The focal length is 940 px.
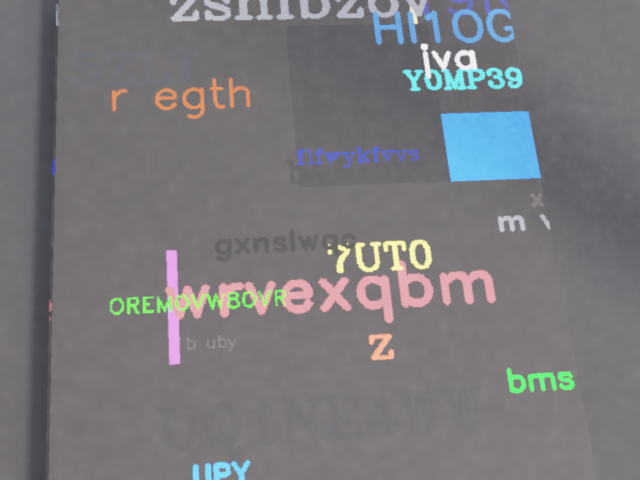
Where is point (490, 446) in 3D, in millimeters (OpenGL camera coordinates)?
(50, -61, -279)

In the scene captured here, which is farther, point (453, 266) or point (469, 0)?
point (469, 0)

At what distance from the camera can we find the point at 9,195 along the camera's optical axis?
0.30 metres

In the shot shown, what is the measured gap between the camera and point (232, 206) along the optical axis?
11.82 inches

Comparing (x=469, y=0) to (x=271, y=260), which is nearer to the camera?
(x=271, y=260)

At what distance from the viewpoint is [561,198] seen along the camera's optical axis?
322 millimetres

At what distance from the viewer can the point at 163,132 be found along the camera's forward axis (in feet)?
1.01

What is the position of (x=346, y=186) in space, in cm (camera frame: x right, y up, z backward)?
(0.9, 1.7, -30.7)

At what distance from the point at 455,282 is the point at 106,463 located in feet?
0.39

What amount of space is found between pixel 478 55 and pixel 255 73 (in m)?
0.08

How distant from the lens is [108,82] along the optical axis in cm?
31.3

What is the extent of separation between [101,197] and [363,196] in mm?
83

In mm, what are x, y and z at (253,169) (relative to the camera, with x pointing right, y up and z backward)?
(-22, 23, -306)

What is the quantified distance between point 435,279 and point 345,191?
0.134 ft

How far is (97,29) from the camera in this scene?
1.052ft

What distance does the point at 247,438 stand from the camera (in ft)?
0.90

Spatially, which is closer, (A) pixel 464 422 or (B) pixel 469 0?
(A) pixel 464 422

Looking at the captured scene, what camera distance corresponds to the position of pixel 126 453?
10.58 inches

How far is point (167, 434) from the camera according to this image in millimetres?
272

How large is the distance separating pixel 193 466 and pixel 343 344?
5.7cm
